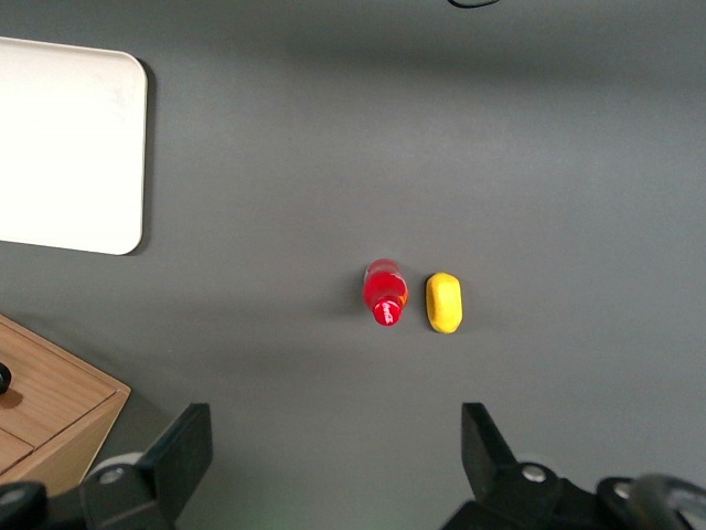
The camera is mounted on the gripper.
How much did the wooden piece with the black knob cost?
The photo can't show what it cost, so I can't tell.
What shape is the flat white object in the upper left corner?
Rectangular with rounded corners
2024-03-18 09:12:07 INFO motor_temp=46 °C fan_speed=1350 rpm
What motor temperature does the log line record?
46 °C
Find the distance between the bottle at (x=386, y=295) and the spot at (x=170, y=410). Give it in inches. Tell me briefly.
Just about 16.5 inches.
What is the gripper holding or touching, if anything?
Nothing
How far is the bottle at (x=386, y=295) from me, looking through this camera? Give it in inches. Tell me briefly.
Its depth is about 16.7 inches.
